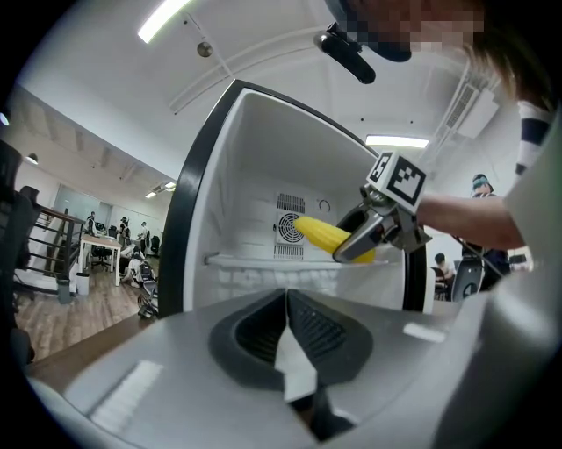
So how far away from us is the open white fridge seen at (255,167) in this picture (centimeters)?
Depth: 33.5 cm.

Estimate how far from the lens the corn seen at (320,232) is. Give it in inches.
It's about 8.4 in away.

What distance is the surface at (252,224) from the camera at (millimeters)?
Close to 336 mm.

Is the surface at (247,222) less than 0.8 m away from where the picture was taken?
yes

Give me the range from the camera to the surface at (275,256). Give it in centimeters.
Roughly 34.5 cm.

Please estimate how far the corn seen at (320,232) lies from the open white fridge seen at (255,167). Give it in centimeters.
Around 24.6 cm.

